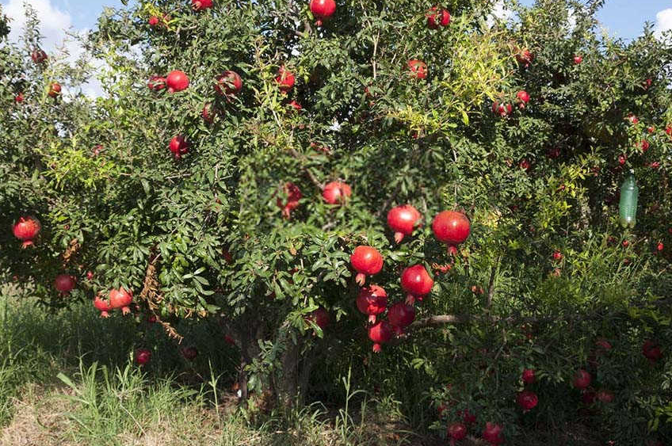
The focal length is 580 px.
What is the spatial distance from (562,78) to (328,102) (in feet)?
9.49

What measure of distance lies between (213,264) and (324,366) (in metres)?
2.00

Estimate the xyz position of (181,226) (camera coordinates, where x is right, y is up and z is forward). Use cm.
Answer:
(-83, -1, 313)

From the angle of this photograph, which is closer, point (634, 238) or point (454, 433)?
point (454, 433)

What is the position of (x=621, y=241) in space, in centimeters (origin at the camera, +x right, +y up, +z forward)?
(242, -15, 490)

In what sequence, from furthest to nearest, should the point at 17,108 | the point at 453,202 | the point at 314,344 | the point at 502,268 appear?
the point at 502,268, the point at 314,344, the point at 17,108, the point at 453,202

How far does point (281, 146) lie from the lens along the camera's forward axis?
2974 mm

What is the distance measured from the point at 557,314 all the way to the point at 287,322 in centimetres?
170

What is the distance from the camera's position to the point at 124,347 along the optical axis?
5467 mm

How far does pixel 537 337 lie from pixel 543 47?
2743 mm

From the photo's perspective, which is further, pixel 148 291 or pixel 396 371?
pixel 396 371

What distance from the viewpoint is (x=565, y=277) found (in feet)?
13.6

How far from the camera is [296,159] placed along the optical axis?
241 cm

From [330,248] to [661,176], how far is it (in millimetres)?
3979

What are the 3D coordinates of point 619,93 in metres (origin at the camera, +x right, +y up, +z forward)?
(2.31, 1.05, 4.64)

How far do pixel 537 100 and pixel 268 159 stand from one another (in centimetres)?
353

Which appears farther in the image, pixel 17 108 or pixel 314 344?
pixel 314 344

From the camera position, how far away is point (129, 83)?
11.7 feet

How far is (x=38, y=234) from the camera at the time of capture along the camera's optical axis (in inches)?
136

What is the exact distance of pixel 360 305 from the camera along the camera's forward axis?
9.29ft

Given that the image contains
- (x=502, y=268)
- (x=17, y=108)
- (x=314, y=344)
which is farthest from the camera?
(x=502, y=268)

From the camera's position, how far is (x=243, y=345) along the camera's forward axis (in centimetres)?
426

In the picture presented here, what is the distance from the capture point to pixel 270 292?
327 centimetres
